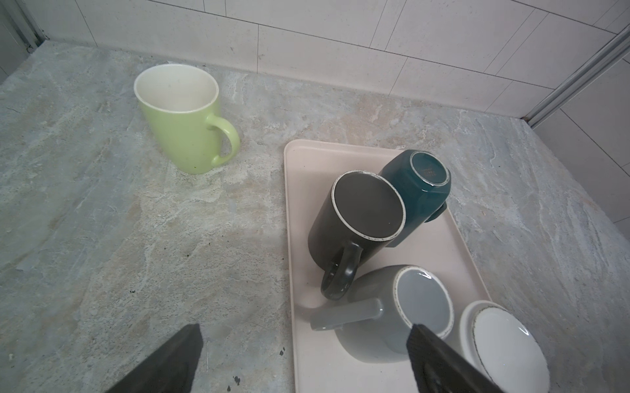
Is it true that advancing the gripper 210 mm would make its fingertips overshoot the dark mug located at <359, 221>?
Yes

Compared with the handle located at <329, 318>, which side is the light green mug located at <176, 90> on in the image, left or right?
Left

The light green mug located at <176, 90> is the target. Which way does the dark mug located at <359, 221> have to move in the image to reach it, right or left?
Left

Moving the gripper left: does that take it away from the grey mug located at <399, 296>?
Yes

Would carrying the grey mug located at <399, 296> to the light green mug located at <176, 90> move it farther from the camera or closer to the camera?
Farther

